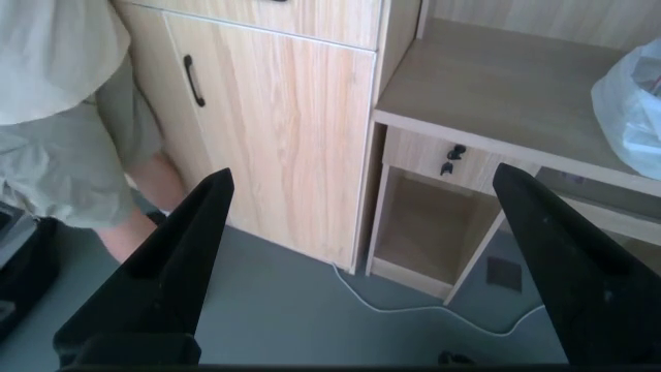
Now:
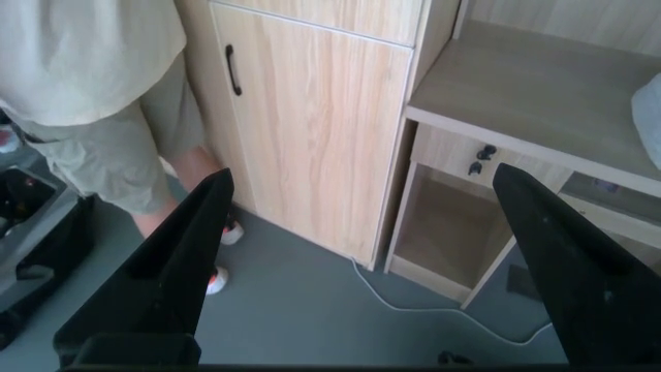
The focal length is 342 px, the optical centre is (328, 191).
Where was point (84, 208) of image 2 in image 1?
[44, 233]
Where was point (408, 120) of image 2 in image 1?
[377, 124]
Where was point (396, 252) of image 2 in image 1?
[376, 255]
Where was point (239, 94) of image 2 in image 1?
[202, 105]
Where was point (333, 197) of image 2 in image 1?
[308, 205]
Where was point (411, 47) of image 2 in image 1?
[374, 50]
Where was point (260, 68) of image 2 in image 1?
[222, 78]
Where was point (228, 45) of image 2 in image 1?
[187, 56]
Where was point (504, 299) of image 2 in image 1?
[485, 291]
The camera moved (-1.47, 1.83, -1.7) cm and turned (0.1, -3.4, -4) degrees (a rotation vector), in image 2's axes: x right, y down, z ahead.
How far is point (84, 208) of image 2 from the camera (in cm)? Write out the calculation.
In image 1: (44, 233)
Lens distortion: small
Corrected for the turn = (44, 233) rotated by (-0.1, 3.4, 4) degrees = (75, 213)
Shift in x = 75 - 84 = -9 px, too small to triangulate
Estimated depth ≈ 122.3 cm
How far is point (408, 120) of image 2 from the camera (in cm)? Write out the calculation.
In image 1: (377, 124)
Lens distortion: small
Corrected for the turn = (377, 124) rotated by (-0.1, 3.4, 4) degrees = (402, 128)
Shift in y = 128 - 120 = 8 px, too small to triangulate
Estimated depth ≈ 66.1 cm
